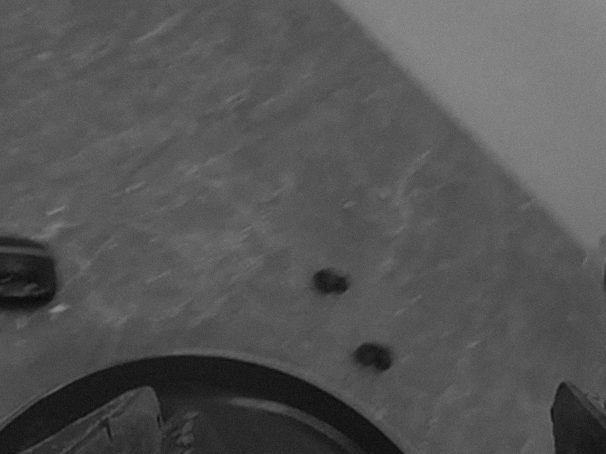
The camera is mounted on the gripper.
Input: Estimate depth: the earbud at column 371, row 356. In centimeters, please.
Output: 52.0 centimetres
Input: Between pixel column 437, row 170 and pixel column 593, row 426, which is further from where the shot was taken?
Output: Pixel column 437, row 170
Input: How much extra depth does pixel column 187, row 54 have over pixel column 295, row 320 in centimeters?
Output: 14.6 centimetres
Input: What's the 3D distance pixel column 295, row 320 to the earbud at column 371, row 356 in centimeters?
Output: 6.0 centimetres
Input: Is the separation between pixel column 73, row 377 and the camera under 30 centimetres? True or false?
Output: False
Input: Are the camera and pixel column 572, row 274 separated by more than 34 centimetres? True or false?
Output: True
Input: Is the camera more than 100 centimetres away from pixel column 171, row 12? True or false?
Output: False
